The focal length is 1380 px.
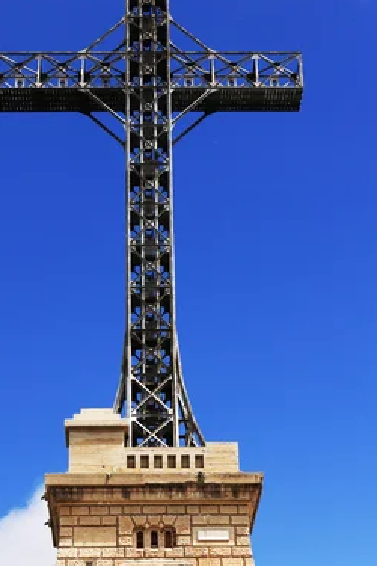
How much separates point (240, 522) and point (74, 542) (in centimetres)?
548

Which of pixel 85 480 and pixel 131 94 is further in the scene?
pixel 131 94

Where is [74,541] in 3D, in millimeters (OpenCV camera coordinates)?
(-3685, 8346, 44782)

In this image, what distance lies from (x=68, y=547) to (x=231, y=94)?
20090 millimetres

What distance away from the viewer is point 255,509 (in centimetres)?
4693

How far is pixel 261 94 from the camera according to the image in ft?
182

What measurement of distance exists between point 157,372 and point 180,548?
7629 millimetres

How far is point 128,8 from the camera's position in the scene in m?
55.4

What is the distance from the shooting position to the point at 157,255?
51701 mm

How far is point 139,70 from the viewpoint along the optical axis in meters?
54.7

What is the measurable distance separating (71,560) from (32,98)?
19527 millimetres

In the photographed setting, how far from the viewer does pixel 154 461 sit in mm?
46523

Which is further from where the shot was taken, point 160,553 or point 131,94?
point 131,94

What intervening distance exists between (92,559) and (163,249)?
1267cm

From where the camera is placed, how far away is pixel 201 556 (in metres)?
44.8

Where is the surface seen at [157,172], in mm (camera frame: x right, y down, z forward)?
(-1180, -4202, 52807)

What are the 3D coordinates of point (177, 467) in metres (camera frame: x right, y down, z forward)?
(-0.38, 6.16, 46.42)

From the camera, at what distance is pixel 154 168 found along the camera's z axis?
2084 inches

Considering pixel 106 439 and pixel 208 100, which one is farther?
pixel 208 100

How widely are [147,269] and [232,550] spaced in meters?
11.7

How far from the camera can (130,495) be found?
45.4 meters
